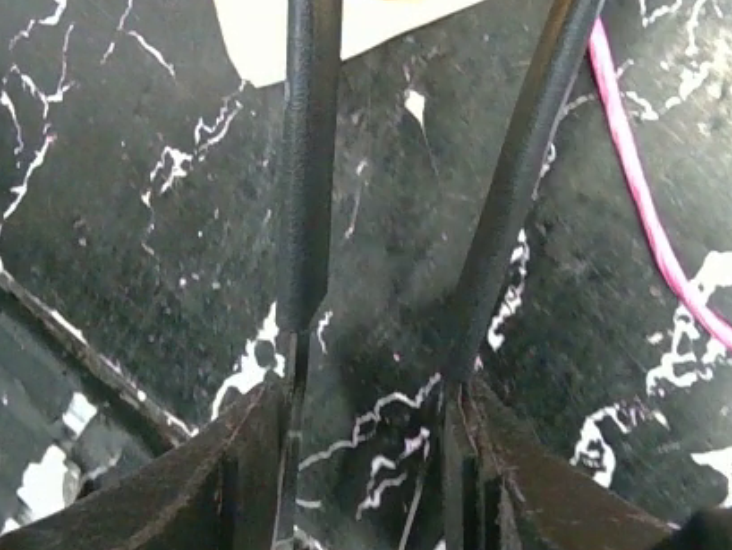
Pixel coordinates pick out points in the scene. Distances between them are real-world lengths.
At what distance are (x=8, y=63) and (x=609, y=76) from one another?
150 millimetres

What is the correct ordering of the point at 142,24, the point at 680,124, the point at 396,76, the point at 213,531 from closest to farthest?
the point at 213,531 < the point at 680,124 < the point at 396,76 < the point at 142,24

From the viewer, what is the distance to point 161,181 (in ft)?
0.625

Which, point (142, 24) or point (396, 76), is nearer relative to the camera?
point (396, 76)

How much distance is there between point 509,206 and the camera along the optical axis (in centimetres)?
15.7

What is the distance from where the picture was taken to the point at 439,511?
170 mm

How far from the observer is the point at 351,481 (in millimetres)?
177

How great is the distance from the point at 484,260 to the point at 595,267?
0.074 feet

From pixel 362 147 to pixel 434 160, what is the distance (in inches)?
0.65

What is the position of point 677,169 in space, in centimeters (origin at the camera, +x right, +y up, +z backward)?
(6.0, 2.0, -14.6)

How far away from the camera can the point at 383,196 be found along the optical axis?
0.555 ft

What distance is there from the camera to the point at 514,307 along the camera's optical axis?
16.0cm

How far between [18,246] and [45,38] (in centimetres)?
5.3

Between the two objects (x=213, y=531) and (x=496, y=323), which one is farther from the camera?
(x=496, y=323)

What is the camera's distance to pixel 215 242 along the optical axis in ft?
0.611

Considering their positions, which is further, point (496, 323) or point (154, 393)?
point (154, 393)

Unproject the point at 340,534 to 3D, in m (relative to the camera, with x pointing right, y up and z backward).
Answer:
(-0.006, -0.061, -0.179)

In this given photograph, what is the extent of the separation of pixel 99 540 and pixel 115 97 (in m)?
0.143

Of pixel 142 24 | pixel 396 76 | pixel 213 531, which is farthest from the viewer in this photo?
pixel 142 24

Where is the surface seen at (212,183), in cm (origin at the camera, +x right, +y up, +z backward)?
(-3.6, 2.1, -18.5)

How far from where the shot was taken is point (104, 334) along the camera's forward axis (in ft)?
0.658

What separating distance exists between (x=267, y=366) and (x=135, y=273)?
4.2cm

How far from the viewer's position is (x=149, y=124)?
0.625ft
